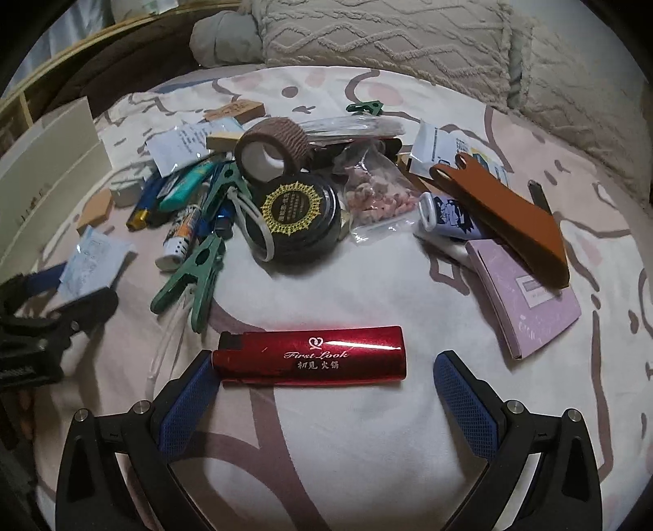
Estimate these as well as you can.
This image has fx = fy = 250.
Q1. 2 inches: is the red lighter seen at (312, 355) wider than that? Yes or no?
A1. No

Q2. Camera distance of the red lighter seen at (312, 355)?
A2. ~9.1 centimetres

